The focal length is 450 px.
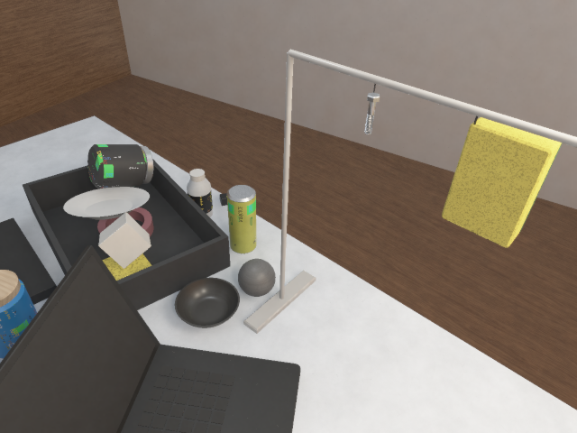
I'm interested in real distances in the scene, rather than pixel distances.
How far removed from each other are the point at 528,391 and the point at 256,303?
446 millimetres

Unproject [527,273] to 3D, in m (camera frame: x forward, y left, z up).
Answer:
(2.226, -1.181, -0.283)

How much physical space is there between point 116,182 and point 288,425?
57.8 centimetres

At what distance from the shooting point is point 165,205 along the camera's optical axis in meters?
1.001

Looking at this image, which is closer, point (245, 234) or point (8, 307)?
point (8, 307)

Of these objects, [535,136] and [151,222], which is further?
[151,222]

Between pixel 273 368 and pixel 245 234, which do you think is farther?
pixel 245 234

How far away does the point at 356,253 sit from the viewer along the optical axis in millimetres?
2304

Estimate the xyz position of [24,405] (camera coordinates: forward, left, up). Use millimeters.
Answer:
(465, 272, -195)

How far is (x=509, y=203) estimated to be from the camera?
0.434m

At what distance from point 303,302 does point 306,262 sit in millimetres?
103

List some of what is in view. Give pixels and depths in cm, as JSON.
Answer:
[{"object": "ball", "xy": [256, 277], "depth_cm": 76.2}, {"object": "plate", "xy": [106, 202], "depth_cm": 90.9}, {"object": "block", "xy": [124, 240], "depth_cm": 78.7}, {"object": "can", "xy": [242, 218], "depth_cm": 83.1}]

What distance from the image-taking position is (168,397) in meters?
0.636

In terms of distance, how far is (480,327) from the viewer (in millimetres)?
1954

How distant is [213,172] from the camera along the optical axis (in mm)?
2847

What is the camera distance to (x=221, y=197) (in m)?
1.003

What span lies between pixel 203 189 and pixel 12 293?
39.6 cm

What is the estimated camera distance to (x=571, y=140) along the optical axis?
1.226ft
